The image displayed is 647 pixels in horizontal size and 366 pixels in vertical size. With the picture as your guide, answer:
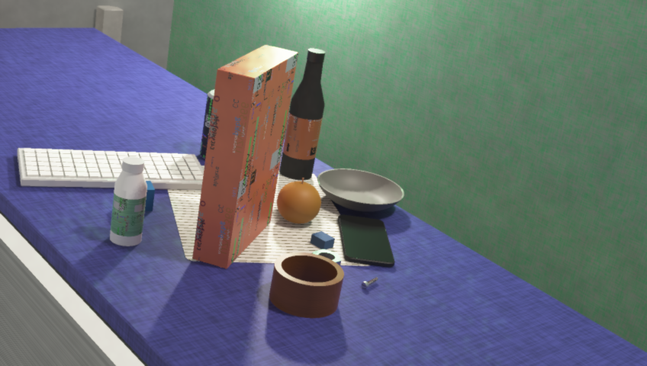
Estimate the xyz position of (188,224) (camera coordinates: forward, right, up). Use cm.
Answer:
(138.0, -20.5, -6.3)

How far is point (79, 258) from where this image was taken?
1.227 m

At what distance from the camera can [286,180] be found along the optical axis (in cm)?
161.6

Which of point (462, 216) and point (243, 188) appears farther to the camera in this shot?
point (462, 216)

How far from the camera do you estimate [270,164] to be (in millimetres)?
1346

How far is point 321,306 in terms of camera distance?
1.182 metres

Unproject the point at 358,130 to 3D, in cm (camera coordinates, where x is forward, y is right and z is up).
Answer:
(200.6, 7.8, 11.5)

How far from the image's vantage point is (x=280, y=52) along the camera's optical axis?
4.311 feet

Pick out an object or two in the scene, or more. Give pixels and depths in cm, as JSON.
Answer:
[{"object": "bowl", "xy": [359, 189], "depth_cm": 161.7}]

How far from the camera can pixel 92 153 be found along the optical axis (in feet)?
5.024

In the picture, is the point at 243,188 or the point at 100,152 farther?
the point at 100,152

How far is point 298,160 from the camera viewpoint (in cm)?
161.2

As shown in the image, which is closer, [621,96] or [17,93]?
[621,96]

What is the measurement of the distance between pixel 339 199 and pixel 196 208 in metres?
0.238

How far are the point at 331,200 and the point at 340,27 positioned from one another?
58.5 cm

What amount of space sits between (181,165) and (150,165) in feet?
0.177

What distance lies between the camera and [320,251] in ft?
4.345

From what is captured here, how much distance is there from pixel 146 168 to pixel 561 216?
2.407ft
